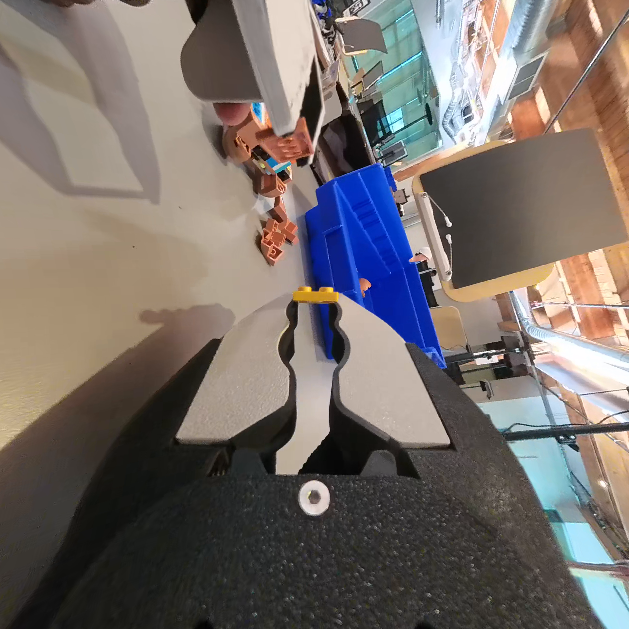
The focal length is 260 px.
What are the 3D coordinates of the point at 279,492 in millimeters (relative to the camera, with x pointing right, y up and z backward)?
(-7, -34, -50)

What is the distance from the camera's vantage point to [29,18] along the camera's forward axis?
0.11 m

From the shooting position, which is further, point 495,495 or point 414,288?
point 414,288

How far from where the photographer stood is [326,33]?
2.17 metres

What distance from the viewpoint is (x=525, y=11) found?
2.78 m

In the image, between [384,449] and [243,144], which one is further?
[243,144]

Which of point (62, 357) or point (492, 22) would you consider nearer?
point (62, 357)

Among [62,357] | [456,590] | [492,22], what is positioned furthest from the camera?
[492,22]

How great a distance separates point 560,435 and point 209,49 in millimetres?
906

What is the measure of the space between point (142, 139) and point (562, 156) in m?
0.85

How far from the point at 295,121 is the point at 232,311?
0.12 m

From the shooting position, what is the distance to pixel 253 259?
0.663 ft

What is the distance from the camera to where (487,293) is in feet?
1.99

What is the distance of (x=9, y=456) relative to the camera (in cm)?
7.2

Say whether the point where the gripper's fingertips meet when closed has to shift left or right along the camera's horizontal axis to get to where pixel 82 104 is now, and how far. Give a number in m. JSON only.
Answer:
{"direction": "left", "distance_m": 0.101}

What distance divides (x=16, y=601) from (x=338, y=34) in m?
3.35

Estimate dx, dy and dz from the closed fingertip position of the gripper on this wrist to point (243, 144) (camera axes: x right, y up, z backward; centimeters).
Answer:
(-5.1, 11.6, -4.8)

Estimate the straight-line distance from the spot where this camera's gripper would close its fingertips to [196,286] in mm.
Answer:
65

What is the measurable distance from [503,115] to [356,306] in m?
5.97

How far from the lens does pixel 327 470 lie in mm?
182

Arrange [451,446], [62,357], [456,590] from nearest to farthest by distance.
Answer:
[456,590] → [451,446] → [62,357]

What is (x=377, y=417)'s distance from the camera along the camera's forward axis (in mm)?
69

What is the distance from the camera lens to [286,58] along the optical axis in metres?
0.07

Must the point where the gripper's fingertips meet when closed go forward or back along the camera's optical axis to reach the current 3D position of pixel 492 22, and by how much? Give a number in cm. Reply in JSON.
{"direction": "forward", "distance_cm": 393.1}

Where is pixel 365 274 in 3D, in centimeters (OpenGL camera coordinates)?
(10.1, 7.8, -51.7)

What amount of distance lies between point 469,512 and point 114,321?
0.411ft

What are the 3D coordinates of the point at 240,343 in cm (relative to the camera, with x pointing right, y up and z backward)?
(-2.6, -1.0, -9.3)
